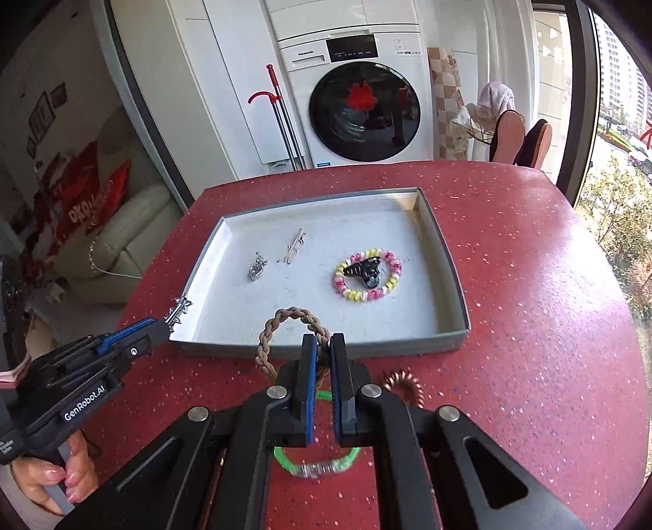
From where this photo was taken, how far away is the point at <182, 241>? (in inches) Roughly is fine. around 17 inches
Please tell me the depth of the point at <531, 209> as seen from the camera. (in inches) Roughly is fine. around 12 inches
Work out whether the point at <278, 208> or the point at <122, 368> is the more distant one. the point at <278, 208>
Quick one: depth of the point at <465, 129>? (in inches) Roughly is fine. around 29 inches
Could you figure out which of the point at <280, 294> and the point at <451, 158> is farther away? the point at <451, 158>
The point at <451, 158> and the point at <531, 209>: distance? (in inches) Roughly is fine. around 40 inches
